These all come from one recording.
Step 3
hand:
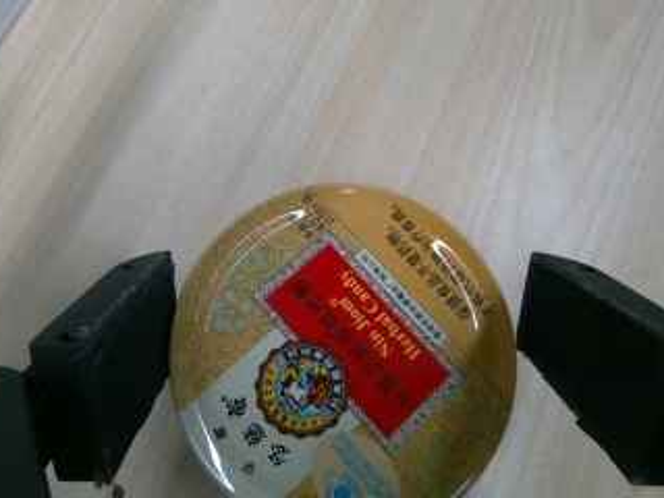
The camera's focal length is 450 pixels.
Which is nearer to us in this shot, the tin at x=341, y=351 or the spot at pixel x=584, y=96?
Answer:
the tin at x=341, y=351
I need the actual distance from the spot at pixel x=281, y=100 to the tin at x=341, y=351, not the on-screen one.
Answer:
75 mm
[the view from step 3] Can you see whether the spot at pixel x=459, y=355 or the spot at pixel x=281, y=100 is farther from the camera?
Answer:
the spot at pixel x=281, y=100
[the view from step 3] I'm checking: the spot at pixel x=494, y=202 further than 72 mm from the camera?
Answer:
yes
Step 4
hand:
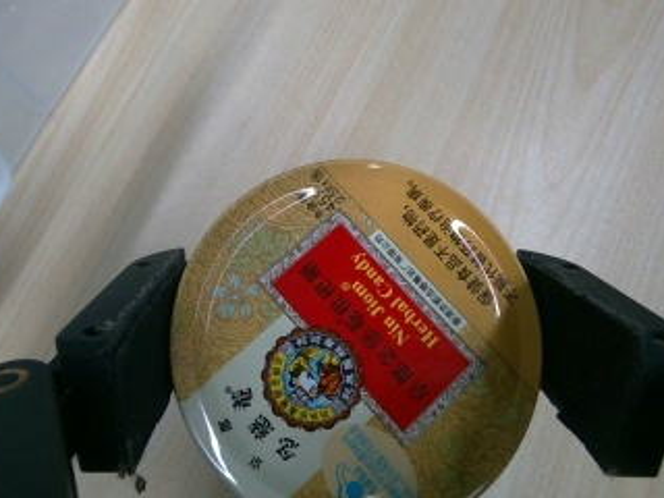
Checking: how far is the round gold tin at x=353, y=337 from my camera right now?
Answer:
79 mm
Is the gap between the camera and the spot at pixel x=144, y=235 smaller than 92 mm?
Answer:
no
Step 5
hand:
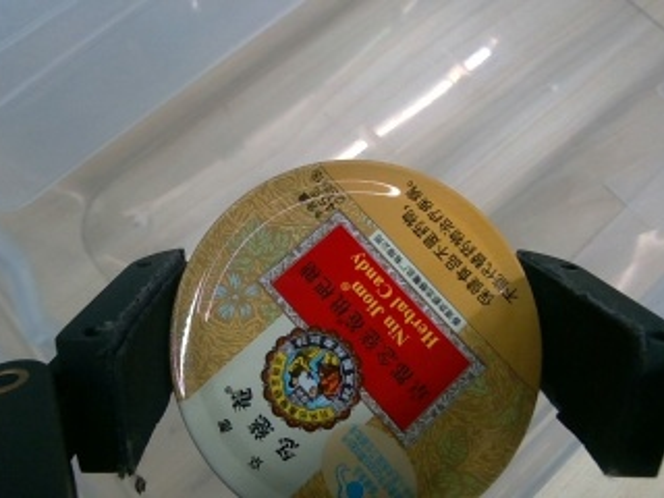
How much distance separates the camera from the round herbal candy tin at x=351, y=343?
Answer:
79 mm
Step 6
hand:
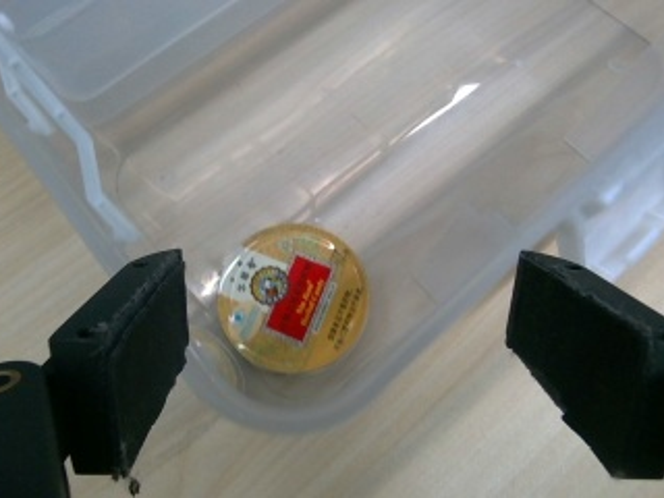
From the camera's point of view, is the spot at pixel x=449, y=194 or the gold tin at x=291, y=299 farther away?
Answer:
the spot at pixel x=449, y=194
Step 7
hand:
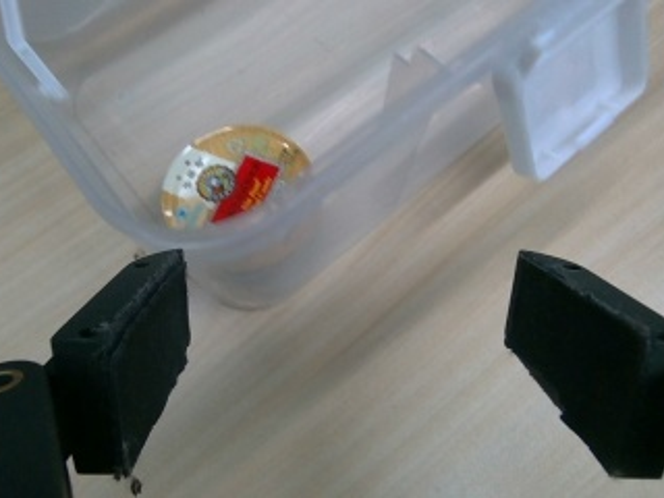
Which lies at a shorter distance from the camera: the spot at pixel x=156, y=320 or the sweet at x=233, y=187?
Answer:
the spot at pixel x=156, y=320
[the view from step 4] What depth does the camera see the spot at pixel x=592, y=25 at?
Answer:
173 mm
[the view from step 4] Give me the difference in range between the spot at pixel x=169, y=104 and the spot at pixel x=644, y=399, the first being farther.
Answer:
79 mm
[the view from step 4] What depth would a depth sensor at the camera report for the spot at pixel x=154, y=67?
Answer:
150 mm
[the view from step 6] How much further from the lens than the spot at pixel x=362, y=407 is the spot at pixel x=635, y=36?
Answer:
71 mm
